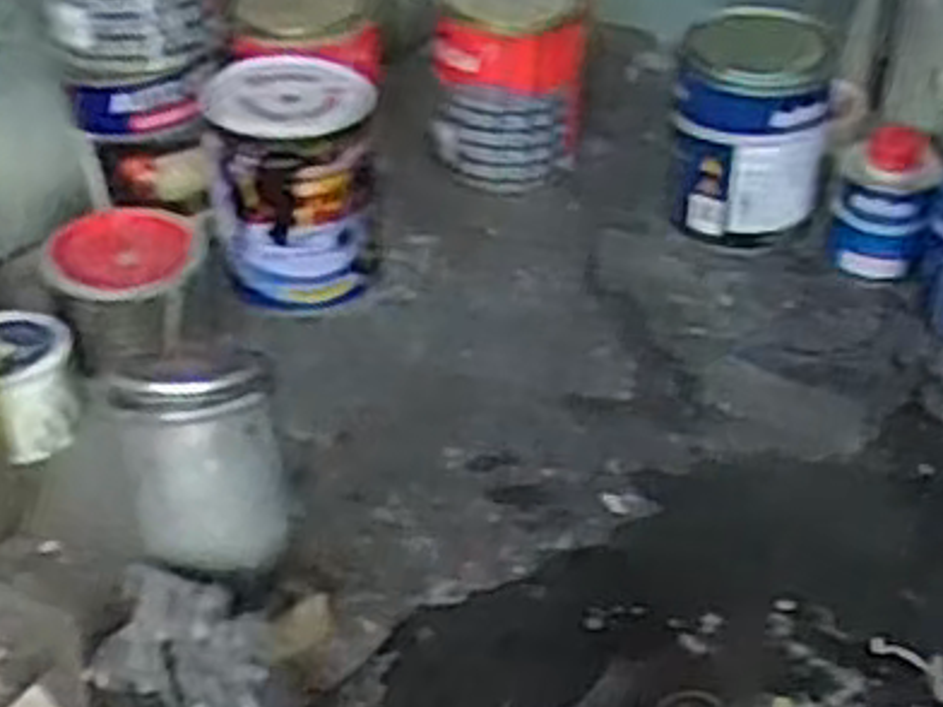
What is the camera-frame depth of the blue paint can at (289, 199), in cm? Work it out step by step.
Edge pixels: (289, 54), (289, 312)
True size parallel to the image plane ~ 17.1 cm
Apparent size = 312 - 54 = 258 px
Focal length ~ 1480 px
Depth = focal length * true size / apparent size = 1480 * 17.1 / 258 = 98.1 cm
